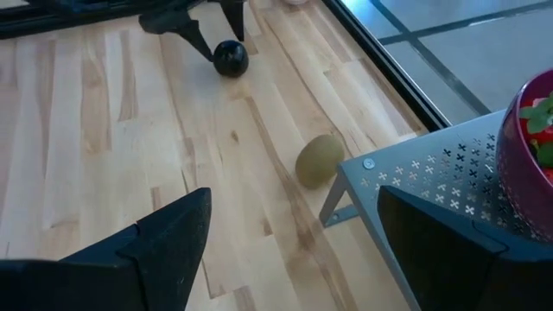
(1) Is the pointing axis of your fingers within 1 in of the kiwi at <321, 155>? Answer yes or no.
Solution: No.
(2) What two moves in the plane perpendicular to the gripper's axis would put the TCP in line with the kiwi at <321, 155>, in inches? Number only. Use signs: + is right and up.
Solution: [1.8, -2.6]
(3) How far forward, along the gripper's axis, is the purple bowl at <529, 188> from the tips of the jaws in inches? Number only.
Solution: 1.8
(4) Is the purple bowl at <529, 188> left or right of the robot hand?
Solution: right
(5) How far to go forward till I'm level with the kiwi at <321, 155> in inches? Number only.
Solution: 8.9
